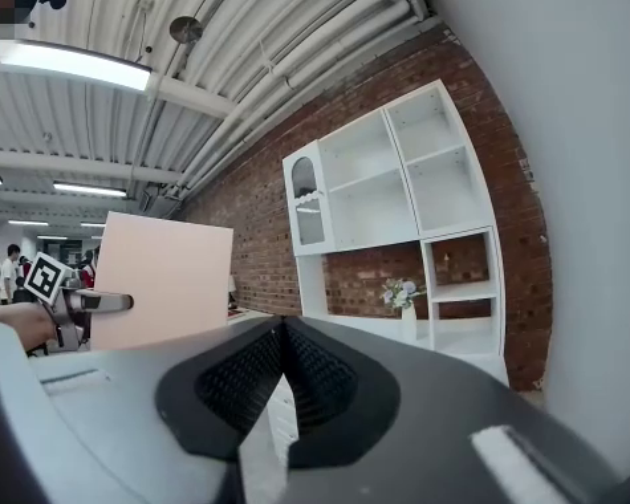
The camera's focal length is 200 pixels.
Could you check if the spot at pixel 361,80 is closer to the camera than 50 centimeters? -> no
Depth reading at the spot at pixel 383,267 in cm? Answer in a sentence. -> That's 121.8 centimeters.
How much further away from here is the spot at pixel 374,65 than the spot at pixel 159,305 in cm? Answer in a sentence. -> The spot at pixel 374,65 sits 77.8 centimeters further back.
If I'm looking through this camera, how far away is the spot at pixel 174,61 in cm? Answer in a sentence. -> The spot at pixel 174,61 sits about 94.8 centimeters away.
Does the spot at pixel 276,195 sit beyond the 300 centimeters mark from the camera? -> no
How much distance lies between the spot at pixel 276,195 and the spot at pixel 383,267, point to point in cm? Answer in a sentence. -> That's roughly 112.2 centimeters.
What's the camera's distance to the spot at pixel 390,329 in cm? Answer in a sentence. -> I'd estimate 110.3 centimeters.
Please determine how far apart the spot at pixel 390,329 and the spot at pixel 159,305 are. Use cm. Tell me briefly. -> About 112.1 centimeters.
